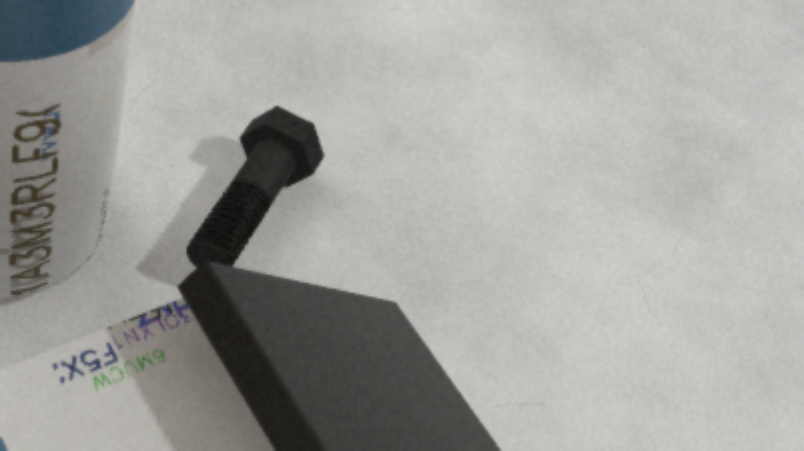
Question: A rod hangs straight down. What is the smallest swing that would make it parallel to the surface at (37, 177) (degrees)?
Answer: 0

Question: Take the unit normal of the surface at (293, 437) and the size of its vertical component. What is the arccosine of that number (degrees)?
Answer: 49

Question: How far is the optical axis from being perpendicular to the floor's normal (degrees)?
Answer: 50

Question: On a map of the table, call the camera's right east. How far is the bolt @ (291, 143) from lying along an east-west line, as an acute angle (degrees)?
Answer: 69

